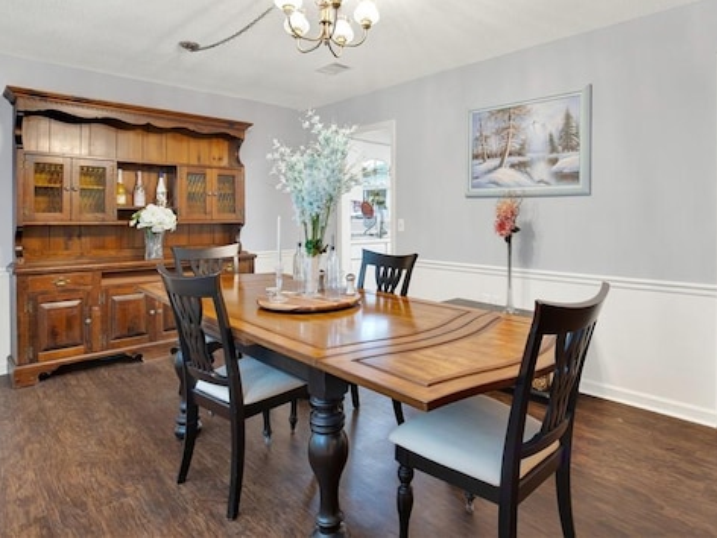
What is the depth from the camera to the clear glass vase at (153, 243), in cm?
428.1
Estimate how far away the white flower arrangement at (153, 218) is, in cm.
419.1
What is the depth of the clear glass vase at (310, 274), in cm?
249.0
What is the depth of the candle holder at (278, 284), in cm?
254.2
